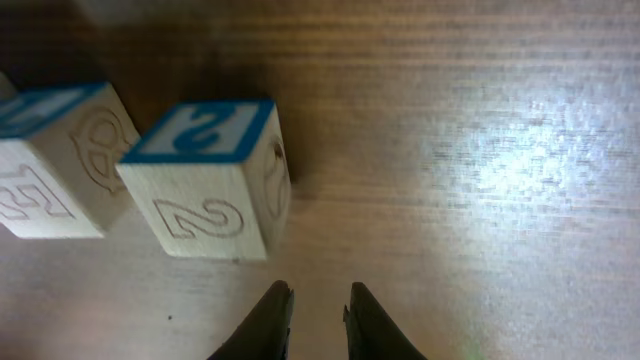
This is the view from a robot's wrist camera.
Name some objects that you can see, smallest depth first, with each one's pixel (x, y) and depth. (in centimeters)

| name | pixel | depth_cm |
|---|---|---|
| wooden alphabet block | [211, 179] | 6.6 |
| wooden alphabet block | [60, 149] | 7.3 |

